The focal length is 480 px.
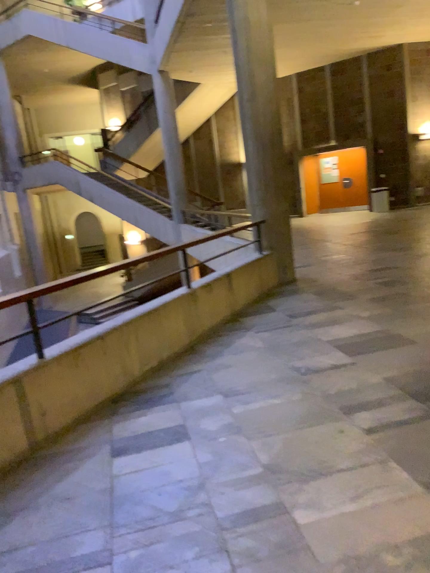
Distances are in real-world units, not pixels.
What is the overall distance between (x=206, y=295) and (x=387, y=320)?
1.74m

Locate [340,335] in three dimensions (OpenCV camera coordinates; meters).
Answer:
(1.08, 0.47, 4.06)

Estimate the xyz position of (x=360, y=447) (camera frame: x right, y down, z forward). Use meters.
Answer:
(0.75, 0.85, 2.42)

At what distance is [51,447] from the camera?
9.28 ft

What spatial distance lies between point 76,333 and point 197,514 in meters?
1.68

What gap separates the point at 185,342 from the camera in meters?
4.39

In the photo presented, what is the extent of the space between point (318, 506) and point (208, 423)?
0.97 metres

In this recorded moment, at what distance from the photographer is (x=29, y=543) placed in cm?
203

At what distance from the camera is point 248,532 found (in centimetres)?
194

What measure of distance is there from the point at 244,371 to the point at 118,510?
1.59m

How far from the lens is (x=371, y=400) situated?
114 inches

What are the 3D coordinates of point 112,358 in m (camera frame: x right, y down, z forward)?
(-0.76, 0.58, 3.56)

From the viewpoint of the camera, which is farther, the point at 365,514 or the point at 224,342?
the point at 224,342

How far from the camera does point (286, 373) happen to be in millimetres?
3441

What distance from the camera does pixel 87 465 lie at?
8.45ft

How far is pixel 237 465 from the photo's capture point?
2.40m

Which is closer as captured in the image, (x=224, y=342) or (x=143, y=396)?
(x=143, y=396)

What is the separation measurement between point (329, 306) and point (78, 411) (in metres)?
2.74

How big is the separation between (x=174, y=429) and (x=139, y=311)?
4.24ft

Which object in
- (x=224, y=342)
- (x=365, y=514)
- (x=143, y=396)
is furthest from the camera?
(x=224, y=342)

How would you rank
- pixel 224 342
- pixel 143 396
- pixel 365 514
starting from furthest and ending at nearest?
1. pixel 224 342
2. pixel 143 396
3. pixel 365 514

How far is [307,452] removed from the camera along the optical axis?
8.00ft
